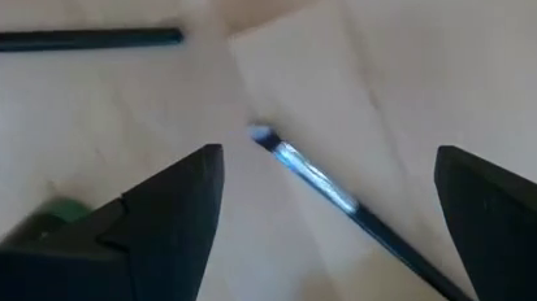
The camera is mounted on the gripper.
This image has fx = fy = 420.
Along the gripper's pointing direction, the brush at (332, 193) lies ahead of the fingertips by 5 centimetres.
As shown by the wrist cam, the gripper reaches the brush at (332, 193) in aim by moving down.
